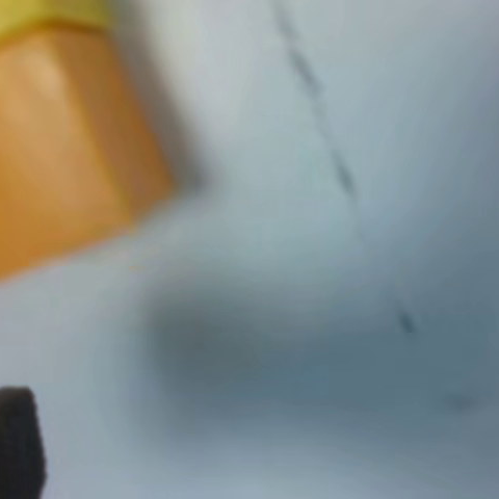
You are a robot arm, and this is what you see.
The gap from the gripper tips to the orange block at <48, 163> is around 7 cm.
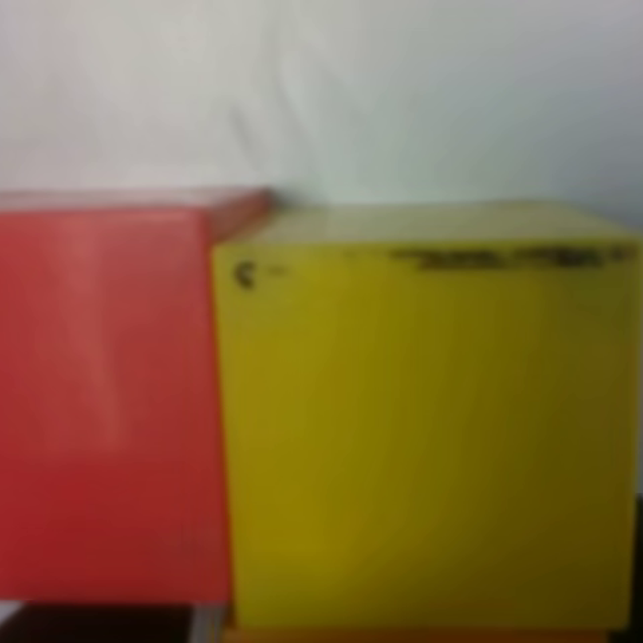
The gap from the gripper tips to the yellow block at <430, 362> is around 6 cm.
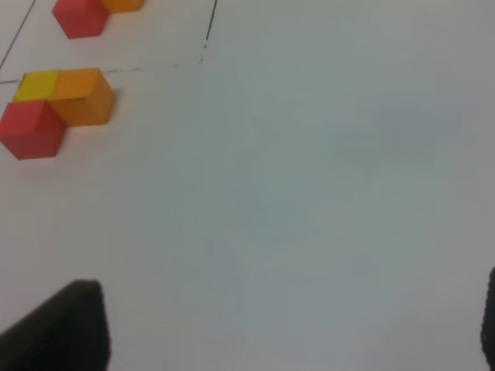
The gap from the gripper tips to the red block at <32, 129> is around 42 cm.
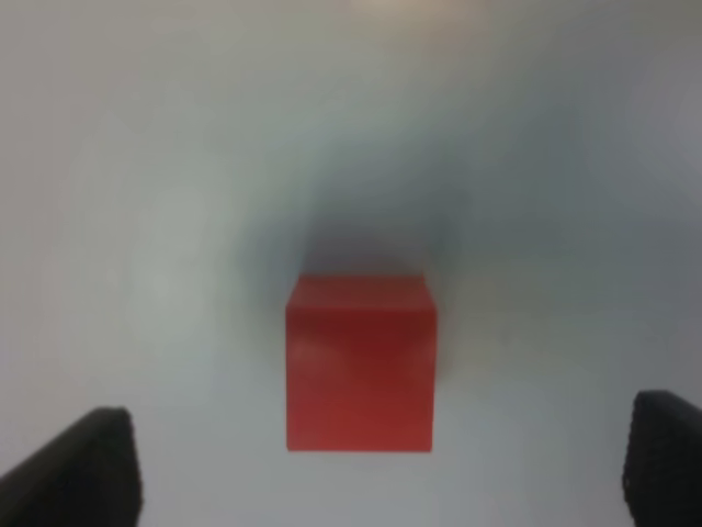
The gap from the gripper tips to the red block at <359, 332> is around 5 cm.
